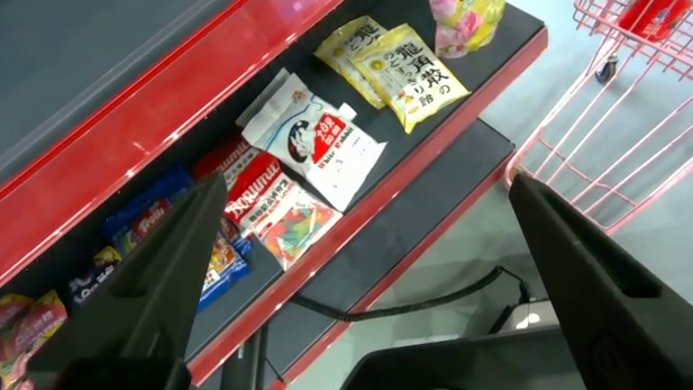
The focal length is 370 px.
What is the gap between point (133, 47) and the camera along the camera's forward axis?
0.715 feet

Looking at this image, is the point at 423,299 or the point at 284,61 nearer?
the point at 284,61

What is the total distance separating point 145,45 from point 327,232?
1.357 ft

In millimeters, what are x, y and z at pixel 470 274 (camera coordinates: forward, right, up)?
(1013, 342, -222)

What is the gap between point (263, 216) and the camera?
583 mm

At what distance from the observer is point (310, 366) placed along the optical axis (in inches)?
38.42

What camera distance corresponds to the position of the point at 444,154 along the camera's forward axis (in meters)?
1.009

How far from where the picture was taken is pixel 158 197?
0.623 metres

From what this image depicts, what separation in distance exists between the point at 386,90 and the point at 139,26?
0.463 metres

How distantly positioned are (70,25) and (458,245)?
0.973 m

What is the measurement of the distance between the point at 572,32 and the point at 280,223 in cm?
117.5

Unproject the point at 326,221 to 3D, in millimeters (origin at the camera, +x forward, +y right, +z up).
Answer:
(591, -32, -45)

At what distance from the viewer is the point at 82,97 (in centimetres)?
21.0

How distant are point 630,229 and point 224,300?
102.9cm

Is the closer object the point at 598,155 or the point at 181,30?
the point at 181,30

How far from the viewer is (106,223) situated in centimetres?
62.4

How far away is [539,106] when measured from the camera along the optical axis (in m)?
1.112

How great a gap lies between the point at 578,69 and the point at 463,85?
737mm

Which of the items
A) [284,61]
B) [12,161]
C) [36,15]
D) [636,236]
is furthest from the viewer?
[636,236]

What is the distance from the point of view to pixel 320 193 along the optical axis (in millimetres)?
607

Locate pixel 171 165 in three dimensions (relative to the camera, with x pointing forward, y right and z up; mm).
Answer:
(651, -311, 51)

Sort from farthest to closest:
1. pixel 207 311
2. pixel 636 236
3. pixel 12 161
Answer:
pixel 636 236 → pixel 207 311 → pixel 12 161

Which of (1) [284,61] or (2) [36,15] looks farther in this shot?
(1) [284,61]
